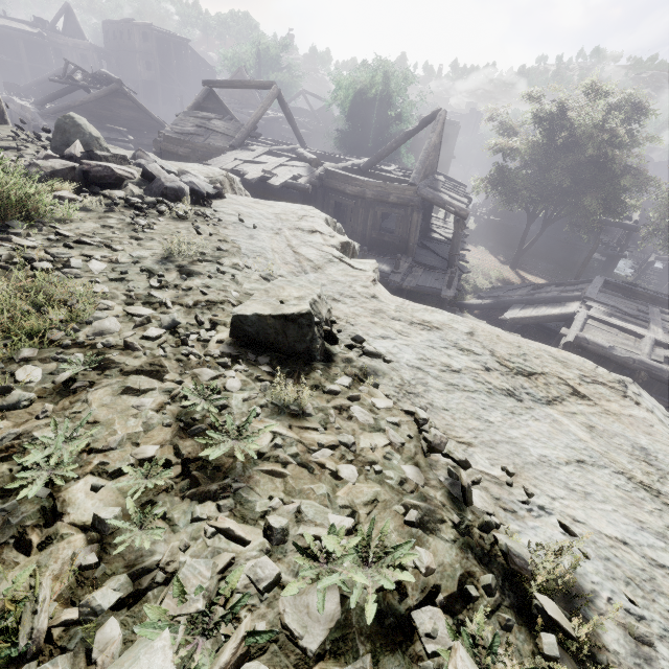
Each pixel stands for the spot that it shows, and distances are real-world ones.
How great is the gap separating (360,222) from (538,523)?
51.3 ft

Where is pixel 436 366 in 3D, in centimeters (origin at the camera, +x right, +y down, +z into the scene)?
(87, 27, 287)

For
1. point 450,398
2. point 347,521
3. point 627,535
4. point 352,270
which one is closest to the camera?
point 347,521

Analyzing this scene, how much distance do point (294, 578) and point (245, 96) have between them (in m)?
44.7

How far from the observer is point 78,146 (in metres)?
5.74

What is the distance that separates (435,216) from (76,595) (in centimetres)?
2727

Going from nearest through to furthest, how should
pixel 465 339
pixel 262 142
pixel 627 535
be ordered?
pixel 627 535
pixel 465 339
pixel 262 142

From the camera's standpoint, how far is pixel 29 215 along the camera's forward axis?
3873 millimetres

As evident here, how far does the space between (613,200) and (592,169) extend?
138 inches

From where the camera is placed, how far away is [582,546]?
1578 millimetres

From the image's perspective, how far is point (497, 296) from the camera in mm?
19734

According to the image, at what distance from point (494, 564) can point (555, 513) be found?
0.53 m

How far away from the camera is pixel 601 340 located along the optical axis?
12516 millimetres

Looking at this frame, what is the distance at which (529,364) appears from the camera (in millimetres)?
3039

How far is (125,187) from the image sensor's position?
17.4 feet

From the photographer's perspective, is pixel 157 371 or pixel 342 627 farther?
pixel 157 371

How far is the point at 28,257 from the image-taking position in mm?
2848

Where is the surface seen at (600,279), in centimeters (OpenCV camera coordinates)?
(1435, -296, 1805)

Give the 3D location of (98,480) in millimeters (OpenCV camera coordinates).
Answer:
(-1036, 641, 1471)

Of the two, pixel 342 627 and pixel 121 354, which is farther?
pixel 121 354

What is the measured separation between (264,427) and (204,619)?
0.81 m

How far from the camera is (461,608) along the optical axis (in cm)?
136

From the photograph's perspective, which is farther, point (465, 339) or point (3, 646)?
point (465, 339)
